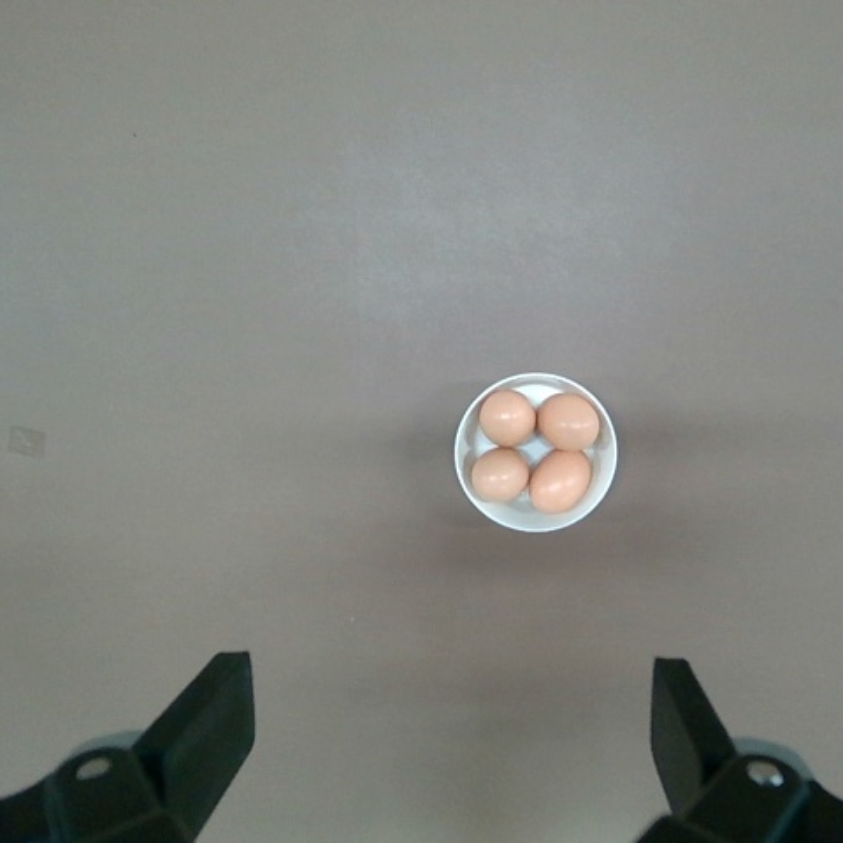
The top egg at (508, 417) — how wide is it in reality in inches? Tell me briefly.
Around 1.6 inches, I'd say.

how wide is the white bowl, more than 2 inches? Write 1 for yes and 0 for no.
1

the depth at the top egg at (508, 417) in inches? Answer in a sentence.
Its depth is about 19.3 inches.

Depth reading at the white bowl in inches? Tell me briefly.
Looks like 20.5 inches.

